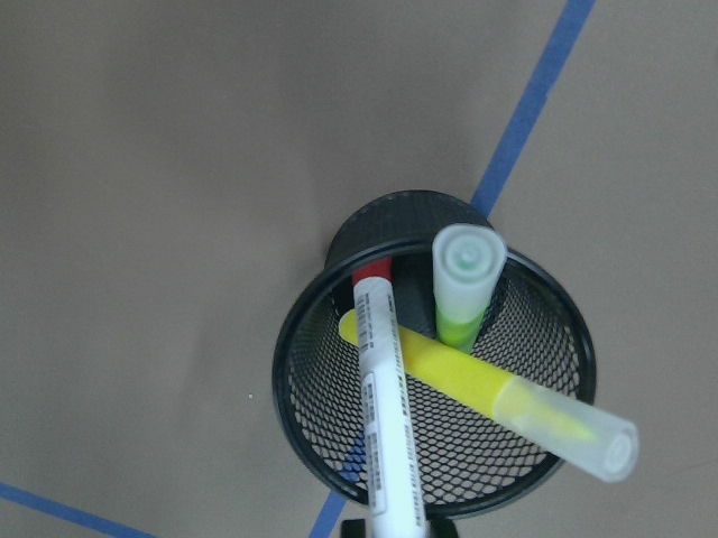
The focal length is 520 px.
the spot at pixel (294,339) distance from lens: 15.1cm
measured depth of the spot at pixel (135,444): 27.1cm
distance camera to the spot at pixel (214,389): 25.9cm
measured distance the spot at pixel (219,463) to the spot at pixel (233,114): 17.6cm
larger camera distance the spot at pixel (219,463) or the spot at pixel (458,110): The spot at pixel (219,463)
